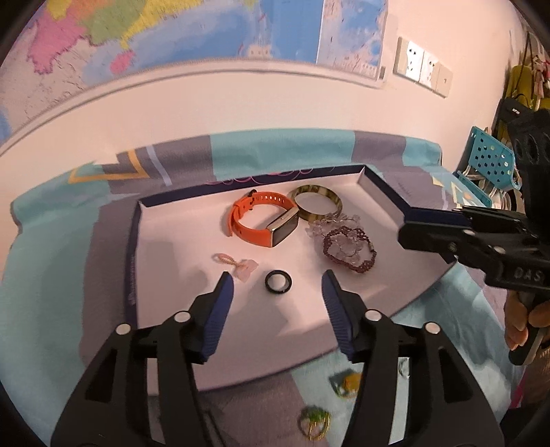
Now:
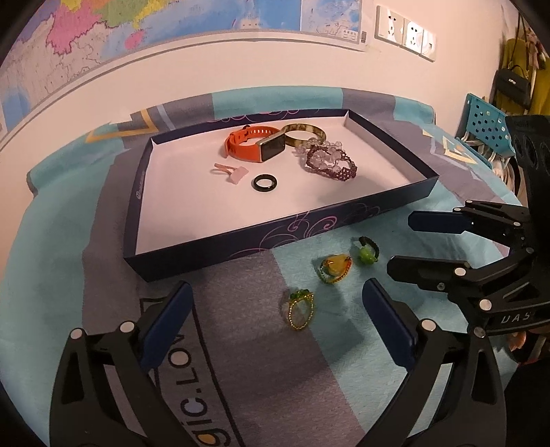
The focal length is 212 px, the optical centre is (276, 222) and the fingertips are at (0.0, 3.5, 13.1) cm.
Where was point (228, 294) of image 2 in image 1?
[248, 414]
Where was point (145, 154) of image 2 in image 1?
[134, 225]
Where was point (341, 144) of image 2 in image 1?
[359, 218]
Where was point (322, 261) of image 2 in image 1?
[339, 381]
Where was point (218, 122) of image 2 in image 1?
[219, 184]
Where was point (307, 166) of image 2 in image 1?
[324, 255]
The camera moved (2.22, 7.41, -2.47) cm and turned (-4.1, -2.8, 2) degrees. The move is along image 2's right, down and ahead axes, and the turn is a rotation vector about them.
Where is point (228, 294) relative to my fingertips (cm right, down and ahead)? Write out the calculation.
In image 1: (248, 414)
Lens distortion: too large to triangulate
Depth ~ 13.0 cm
Right of the camera ~ -3.2 cm
Down from the camera ~ 4.7 cm
Offset = (right, down, depth) - fingertips = (-3.2, 4.7, 13.0) - (0.0, 3.5, 13.1) = (-3.2, 1.2, -0.1) cm
Between the fingers? maybe
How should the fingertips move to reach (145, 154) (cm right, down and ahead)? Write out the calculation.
In image 1: (134, 225)
Lens distortion: too large to triangulate
Depth ~ 19.4 cm
Right of the camera ~ -14.7 cm
Down from the camera ~ -7.5 cm
Offset = (right, down, depth) - fingertips = (-14.7, -7.5, 19.4) - (0.0, 3.5, 13.1) = (-14.7, -11.0, 6.3) cm
Between the fingers? no
